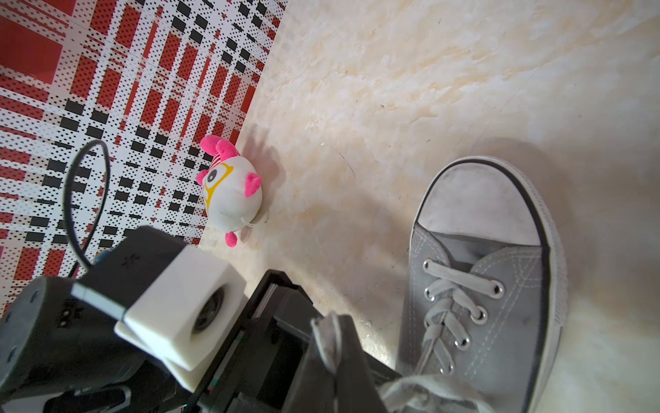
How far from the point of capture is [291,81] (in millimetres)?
439

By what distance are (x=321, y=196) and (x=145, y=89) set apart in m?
0.475

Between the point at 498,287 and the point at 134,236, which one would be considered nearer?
the point at 134,236

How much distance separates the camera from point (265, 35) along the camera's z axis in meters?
0.594

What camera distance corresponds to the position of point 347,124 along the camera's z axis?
0.995 feet

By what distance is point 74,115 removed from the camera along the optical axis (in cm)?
43.8

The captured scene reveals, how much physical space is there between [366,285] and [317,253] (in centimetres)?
8.0

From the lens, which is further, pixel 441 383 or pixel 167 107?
pixel 167 107

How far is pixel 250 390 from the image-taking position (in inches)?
4.74

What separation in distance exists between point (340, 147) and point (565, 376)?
264 millimetres

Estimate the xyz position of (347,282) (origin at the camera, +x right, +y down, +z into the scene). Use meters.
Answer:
(0.017, 0.079, 0.249)

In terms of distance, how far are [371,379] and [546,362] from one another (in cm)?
12.4

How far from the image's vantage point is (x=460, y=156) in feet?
0.646

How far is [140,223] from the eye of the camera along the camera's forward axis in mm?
563

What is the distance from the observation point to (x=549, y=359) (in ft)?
0.409

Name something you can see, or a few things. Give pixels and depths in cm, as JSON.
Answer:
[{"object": "pink-and-white plush toy", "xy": [232, 193], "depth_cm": 36.1}]

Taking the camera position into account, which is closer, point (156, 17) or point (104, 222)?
point (156, 17)

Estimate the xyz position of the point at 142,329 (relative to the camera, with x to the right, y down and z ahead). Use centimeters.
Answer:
(-6.2, 3.8, 7.5)
